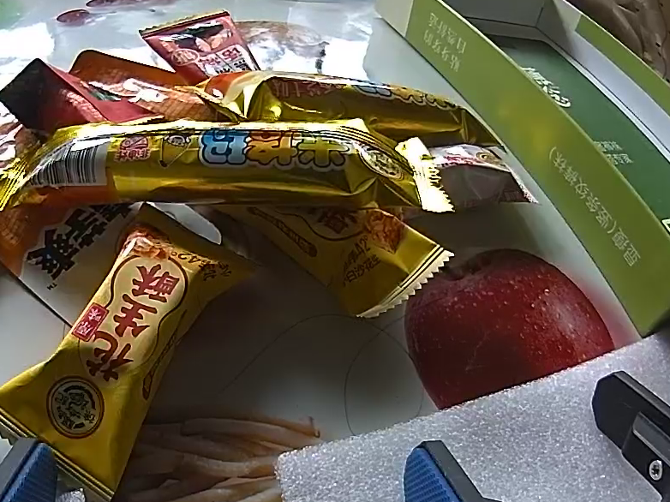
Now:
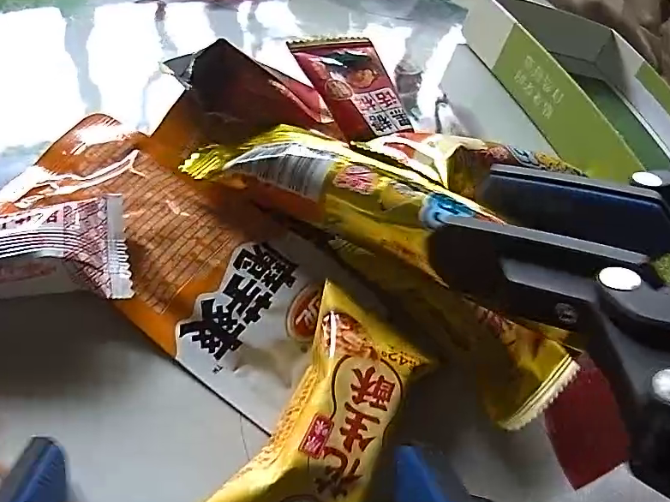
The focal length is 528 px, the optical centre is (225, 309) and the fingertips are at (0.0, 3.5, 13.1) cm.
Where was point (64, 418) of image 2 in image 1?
out of view
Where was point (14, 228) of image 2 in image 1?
out of view
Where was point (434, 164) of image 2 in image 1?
[241, 96]
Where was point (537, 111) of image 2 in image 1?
[446, 66]
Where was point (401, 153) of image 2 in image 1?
[217, 92]
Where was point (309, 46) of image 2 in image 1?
[163, 29]
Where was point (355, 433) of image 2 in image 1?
[129, 321]
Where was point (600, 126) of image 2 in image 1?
[507, 69]
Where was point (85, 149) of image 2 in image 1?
out of view
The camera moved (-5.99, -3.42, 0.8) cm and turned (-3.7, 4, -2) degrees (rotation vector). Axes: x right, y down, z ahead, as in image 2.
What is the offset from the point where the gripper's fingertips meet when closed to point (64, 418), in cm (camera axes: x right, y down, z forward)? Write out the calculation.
Match in image 1: out of view, so can't triangulate
Depth: about 12.7 cm
Right of the camera: about -4.1 cm
Down from the camera: about 2.8 cm
From the fingertips = (right, down, depth) - fingertips = (-4.1, 2.8, 12.7) - (0.0, 3.5, 13.1) = (-4.1, -0.7, -0.4) cm
Would the fingertips close on that exact spot? maybe
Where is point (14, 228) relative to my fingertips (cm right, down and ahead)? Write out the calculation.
Match in image 1: out of view, so can't triangulate
Depth: about 13.0 cm
Right of the camera: about -5.5 cm
Down from the camera: about -2.1 cm
From the fingertips = (right, down, depth) - fingertips = (-5.5, -2.1, 13.0) - (0.0, 3.5, 13.1) = (-5.5, -5.6, -0.1) cm
Would the fingertips close on that exact spot? no
